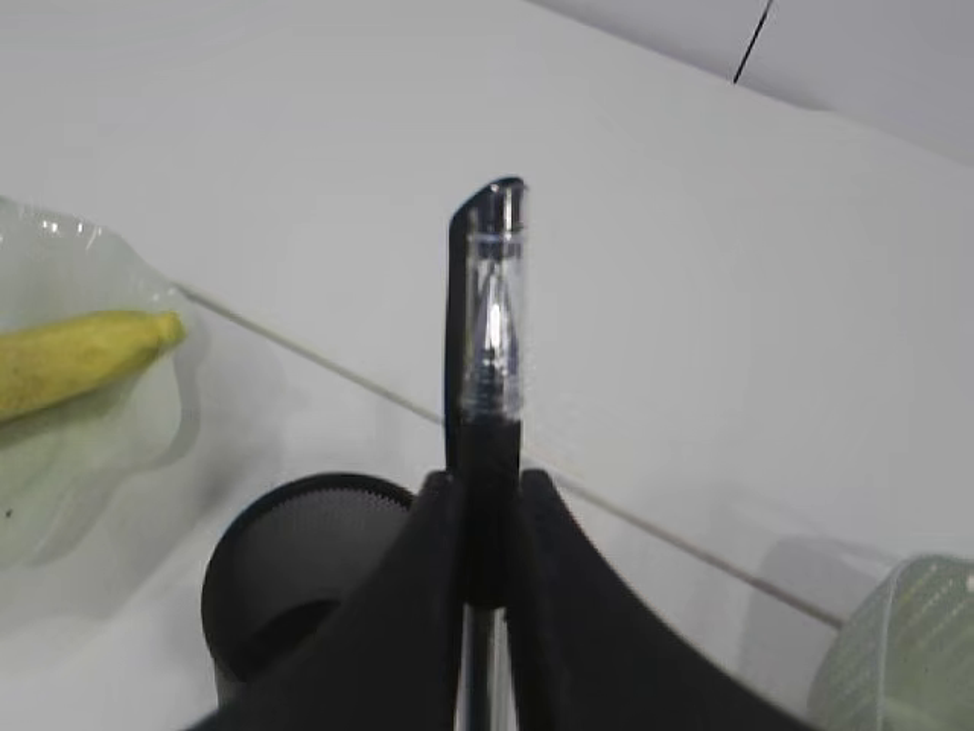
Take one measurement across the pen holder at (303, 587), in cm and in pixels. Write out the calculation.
Actual size ≈ 7.4 cm
Edge pixels: (208, 646), (368, 475)
Size in the image = √((368 − 208)² + (646 − 475)²) = 234 px
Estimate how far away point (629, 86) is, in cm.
76.0
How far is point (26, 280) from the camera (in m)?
0.402
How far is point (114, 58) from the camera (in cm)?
62.0
